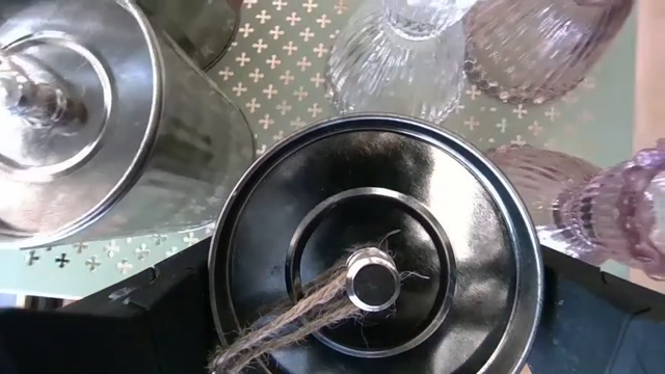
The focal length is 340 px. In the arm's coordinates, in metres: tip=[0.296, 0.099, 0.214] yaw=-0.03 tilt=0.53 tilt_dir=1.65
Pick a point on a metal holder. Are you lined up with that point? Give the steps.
Metal holder: pixel (375, 249)
Spot straight below the gripper: (365, 249)
Gap right in the image ≈ 0.001 m
Gap up in the image ≈ 0.000 m
Image right, in the arm's axes = (cos(yaw), sin(yaw)) = (cos(-0.03), sin(-0.03)) = (1.000, -0.030)
Image up, in the arm's axes = (-sin(yaw), cos(yaw)) = (0.030, 1.000)
Move = gap right · image right + gap up · image up = 0.001 · (1.000, -0.030) + 0.000 · (0.030, 1.000) = (0.001, 0.000) m
Target = tip + move = (0.296, 0.099) + (0.001, 0.000) = (0.297, 0.099) m
Length of the move = √(0.001² + 0.000²) = 0.001 m
Lined up (within 0.02 m)? 0.001 < 0.02, so yes
